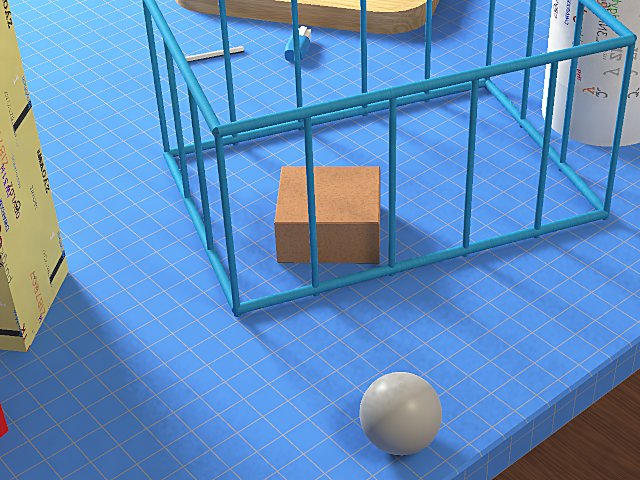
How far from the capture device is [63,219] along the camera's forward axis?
30.57 inches

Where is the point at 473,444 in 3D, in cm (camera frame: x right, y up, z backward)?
(8.1, -10.8, -61.3)

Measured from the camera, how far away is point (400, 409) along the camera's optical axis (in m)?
0.583

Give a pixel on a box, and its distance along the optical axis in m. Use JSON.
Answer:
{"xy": [336, 215], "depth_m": 0.716}

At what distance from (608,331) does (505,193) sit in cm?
14.2

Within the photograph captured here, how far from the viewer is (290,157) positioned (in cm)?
82.3

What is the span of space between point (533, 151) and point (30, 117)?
0.353 meters

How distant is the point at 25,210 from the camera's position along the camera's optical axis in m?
0.660

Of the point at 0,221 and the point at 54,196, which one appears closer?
the point at 0,221

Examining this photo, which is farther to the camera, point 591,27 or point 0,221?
point 591,27

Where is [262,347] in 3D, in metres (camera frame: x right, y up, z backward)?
(-0.033, -0.062, -0.675)

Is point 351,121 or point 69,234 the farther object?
point 351,121

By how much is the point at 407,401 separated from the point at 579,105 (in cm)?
31.5

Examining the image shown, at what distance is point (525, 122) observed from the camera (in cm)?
83.4

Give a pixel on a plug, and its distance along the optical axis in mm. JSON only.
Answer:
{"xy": [304, 44], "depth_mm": 923}

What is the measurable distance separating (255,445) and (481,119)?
0.342 meters

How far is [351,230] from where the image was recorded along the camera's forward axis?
71.3 cm

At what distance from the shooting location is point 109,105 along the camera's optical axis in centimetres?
88.5

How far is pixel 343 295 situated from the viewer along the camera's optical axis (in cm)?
70.8
